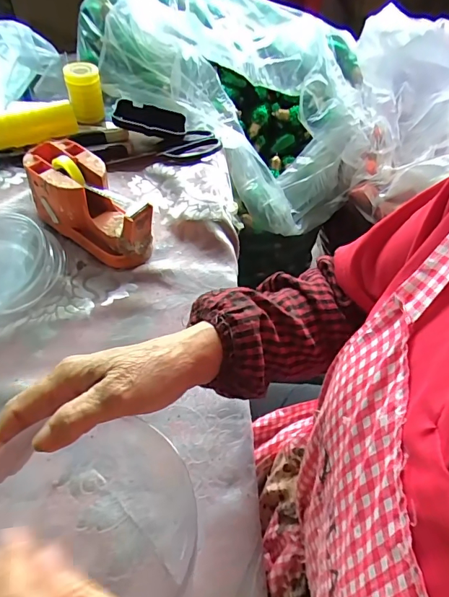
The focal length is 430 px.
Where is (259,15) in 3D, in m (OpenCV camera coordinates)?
(0.081, -0.653, 0.946)

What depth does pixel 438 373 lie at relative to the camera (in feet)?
0.653

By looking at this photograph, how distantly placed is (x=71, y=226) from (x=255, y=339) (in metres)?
0.320

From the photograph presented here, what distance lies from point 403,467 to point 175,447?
25.7 cm

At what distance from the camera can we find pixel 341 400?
25.5cm

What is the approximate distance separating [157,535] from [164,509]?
0.065ft

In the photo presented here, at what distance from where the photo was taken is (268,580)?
362 mm

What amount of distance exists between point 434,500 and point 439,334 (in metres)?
0.078

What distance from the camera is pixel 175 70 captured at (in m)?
0.726

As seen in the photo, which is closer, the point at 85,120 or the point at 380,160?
the point at 85,120

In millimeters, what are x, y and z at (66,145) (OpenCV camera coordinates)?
(-195, -190, 523)

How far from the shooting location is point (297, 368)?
35.7 centimetres

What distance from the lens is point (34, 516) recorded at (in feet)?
1.216

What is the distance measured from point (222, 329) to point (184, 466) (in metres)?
0.162

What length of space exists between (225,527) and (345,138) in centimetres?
74.6

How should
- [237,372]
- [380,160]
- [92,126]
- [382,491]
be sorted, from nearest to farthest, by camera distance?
[382,491] → [237,372] → [92,126] → [380,160]

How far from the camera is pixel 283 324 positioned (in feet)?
1.125

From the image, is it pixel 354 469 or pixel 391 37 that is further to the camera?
pixel 391 37

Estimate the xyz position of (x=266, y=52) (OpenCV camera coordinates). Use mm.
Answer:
(86, -509, 852)

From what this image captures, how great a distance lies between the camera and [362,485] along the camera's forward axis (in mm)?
215

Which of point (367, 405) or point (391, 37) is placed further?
point (391, 37)

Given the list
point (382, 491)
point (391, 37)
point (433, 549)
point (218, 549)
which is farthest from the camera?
point (391, 37)

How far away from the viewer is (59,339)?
1.508 ft
